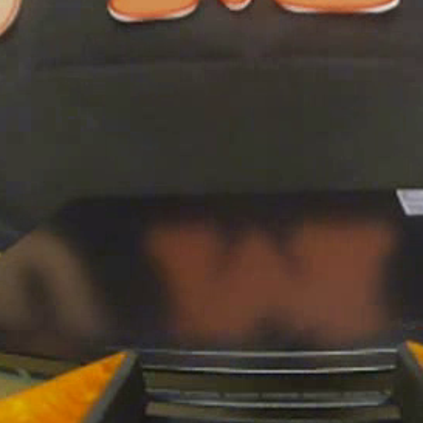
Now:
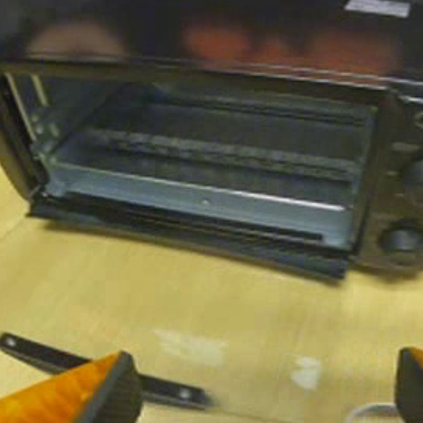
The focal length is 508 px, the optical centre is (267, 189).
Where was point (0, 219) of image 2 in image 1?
out of view
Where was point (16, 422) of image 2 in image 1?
on the gripper
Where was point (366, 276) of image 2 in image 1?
out of view
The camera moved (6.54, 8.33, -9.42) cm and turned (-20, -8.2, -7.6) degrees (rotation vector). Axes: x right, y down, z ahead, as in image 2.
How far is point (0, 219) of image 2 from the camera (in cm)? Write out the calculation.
Match in image 1: out of view, so can't triangulate
Depth ≈ 48.9 cm
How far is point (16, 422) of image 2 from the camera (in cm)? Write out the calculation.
Match in image 1: it moves with the camera, so can't triangulate
Depth ≈ 9.8 cm
